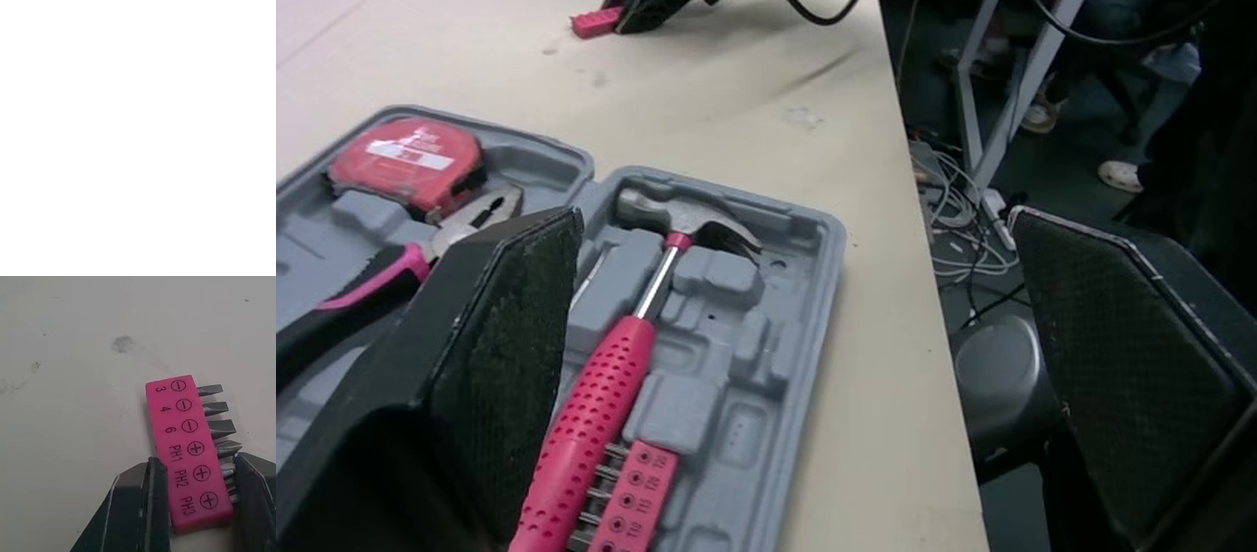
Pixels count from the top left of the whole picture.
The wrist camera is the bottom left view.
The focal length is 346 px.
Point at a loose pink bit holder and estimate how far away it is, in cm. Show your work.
Location: (190, 452)
Edge pixels: (172, 377), (204, 526)
Span in the image = sqrt((204 - 172)^2 + (526 - 377)^2) = 152 px
True span ≈ 4.6 cm
Depth = focal length * true span / span in the image = 346 * 4.6 / 152 = 10.5 cm
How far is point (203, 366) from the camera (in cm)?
12.2
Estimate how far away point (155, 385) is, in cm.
10.8
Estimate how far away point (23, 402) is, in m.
0.12
